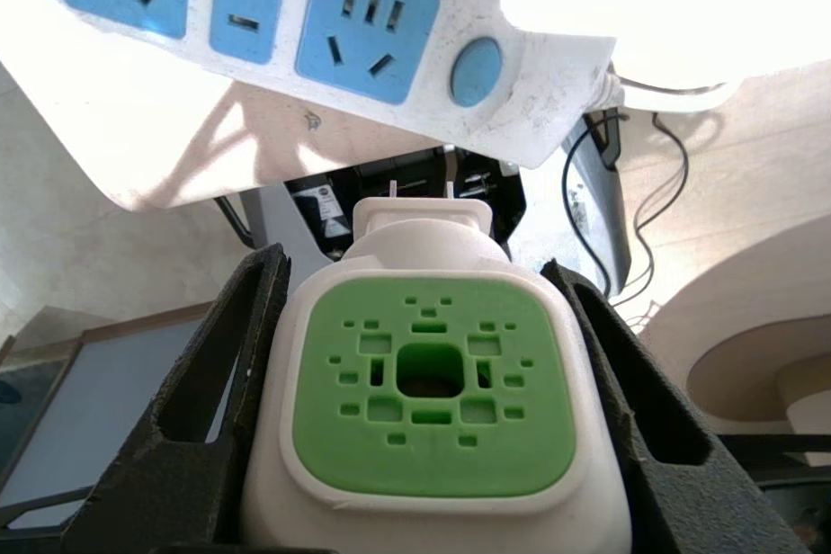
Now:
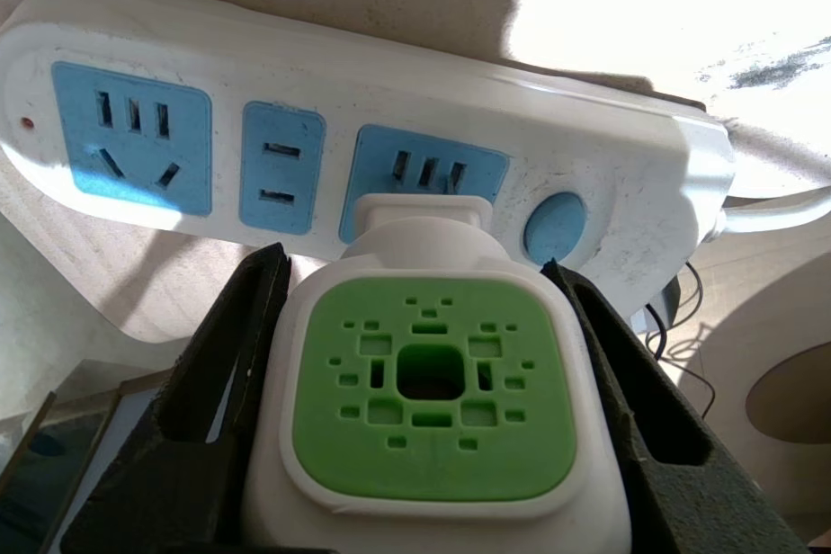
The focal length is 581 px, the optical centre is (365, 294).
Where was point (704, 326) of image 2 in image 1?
[654, 304]
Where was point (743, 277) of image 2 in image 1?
[691, 257]
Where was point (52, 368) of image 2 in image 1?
[12, 313]
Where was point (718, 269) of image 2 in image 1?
[670, 247]
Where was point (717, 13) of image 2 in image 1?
out of view
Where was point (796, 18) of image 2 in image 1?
out of view
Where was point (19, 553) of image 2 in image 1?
out of view
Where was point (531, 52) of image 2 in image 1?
out of view
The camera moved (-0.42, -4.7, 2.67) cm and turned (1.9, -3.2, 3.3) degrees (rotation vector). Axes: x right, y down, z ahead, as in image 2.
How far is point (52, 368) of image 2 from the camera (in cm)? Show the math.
In image 1: (12, 313)
Lens distortion: small
Without the rotation = (12, 313) rotated by (-1.9, 3.2, -3.3) degrees = (56, 350)
Disparity in y = 350 - 368 = -18 px
Pixels from centre = 350 - 294 = 56 px
Depth = (focal length * move down - pixels from centre * move ahead) / disparity = (581 * (-4.7) - 56 * 2.67) / (-18) = (-2730.7 - 149.52) / (-18) = -2880.22 / (-18) = 160.0 cm
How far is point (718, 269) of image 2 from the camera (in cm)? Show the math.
In image 1: (670, 247)
Lens distortion: small
Without the rotation = (670, 247) rotated by (-1.9, 3.2, -3.3) degrees = (709, 246)
Disparity in y = 246 - 269 = -23 px
Pixels from centre = 246 - 294 = -48 px
Depth = (focal length * move down - pixels from centre * move ahead) / disparity = (581 * (-4.7) - (-48) * 2.67) / (-23) = (-2730.7 - (-128.16)) / (-23) = -2602.54 / (-23) = 113.2 cm
